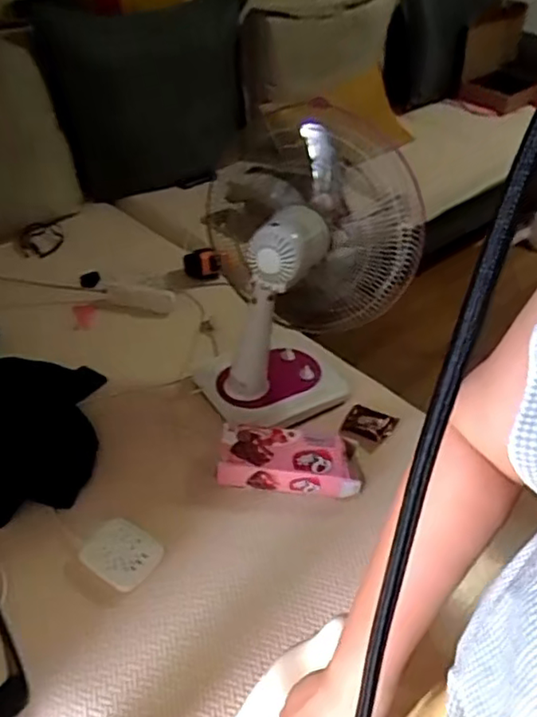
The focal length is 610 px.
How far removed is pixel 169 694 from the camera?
2.803ft

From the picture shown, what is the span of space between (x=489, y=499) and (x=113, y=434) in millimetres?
890

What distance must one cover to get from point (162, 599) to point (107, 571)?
100 mm

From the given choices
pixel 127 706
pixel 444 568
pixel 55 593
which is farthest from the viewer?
pixel 55 593

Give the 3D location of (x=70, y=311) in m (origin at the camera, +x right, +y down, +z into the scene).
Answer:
(-0.486, -0.116, 1.504)

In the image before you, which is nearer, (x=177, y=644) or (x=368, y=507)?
(x=177, y=644)

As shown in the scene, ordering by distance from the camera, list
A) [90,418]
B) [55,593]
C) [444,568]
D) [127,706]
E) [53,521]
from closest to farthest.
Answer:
[444,568] → [127,706] → [55,593] → [53,521] → [90,418]

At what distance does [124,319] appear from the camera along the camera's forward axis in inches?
57.66

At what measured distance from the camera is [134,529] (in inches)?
39.58

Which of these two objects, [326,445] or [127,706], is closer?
[127,706]

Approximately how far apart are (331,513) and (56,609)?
48.6cm

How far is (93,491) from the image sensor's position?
3.740 feet

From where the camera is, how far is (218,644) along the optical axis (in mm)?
917

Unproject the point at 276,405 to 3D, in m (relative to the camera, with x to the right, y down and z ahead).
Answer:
(0.016, 0.098, 1.255)

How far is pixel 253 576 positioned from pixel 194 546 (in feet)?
0.368

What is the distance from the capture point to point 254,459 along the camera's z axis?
1.122 metres

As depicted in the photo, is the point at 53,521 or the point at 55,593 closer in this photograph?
the point at 55,593

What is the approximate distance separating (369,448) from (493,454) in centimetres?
78.6

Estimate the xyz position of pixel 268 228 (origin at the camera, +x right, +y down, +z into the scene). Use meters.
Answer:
(0.001, -0.215, 1.028)

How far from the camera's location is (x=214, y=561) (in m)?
1.008

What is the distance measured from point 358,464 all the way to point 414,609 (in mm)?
725

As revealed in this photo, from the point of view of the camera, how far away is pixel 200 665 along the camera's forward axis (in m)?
0.891

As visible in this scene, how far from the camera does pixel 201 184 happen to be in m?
2.132
